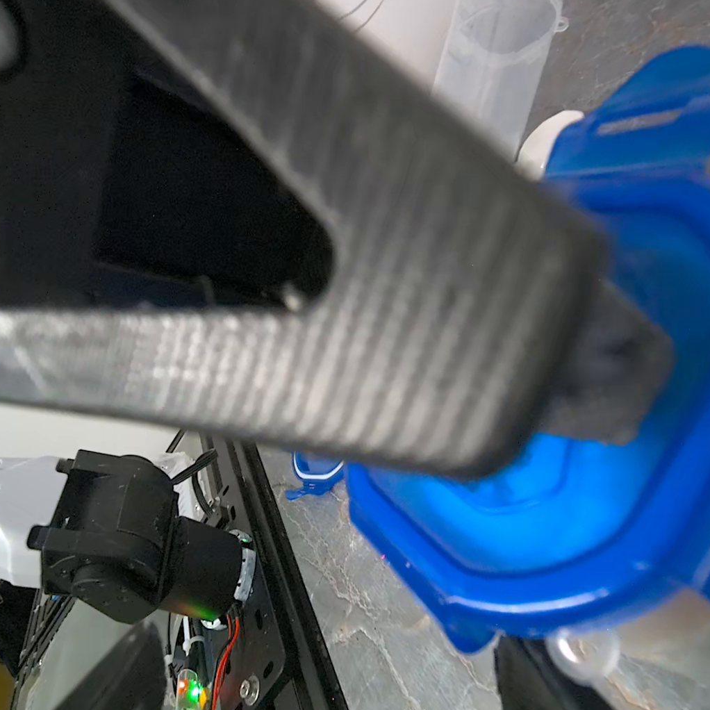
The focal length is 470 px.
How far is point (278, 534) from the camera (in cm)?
38.0
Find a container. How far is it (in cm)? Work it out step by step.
Position in the image: (509, 21)
Opposite edges: (449, 30), (543, 67)
Size in the image = sqrt((543 - 449)^2 + (67 - 30)^2) = 101 px
Actual size ≈ 8.2 cm
Distance = focal length * actual size / size in the image = 470 * 8.2 / 101 = 38.2 cm
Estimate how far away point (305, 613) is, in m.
0.316
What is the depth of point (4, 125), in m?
0.053
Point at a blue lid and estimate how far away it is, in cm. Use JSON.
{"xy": [533, 559], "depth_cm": 7.2}
